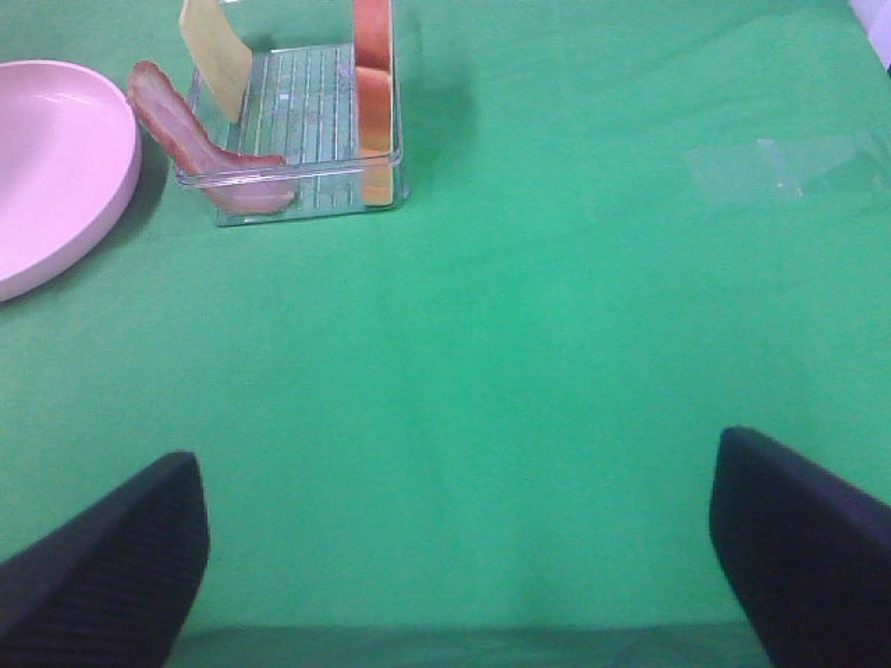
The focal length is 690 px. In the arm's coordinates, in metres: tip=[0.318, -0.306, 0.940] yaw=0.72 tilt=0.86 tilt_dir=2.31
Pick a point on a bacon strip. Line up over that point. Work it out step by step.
Bacon strip: pixel (162, 110)
Where the gripper would land: (440, 607)
Error right in the picture ≈ -0.154 m
Error up in the picture ≈ 0.251 m
Picture right, in the arm's axes = (cos(yaw), sin(yaw)) = (cos(0.72), sin(0.72)) = (0.752, 0.659)
Picture up, in the arm's axes = (-sin(yaw), cos(yaw)) = (-0.659, 0.752)
Move = error right × picture right + error up × picture up = -0.154 × (0.752, 0.659) + 0.251 × (-0.659, 0.752) = (-0.281, 0.087) m
Goal = tip + move = (0.318, -0.306) + (-0.281, 0.087) = (0.037, -0.219) m
Length of the move = √((-0.281)² + 0.087²) = 0.294 m
Lined up before moving (within 0.02 m)? 0.294 ≥ 0.02, so no
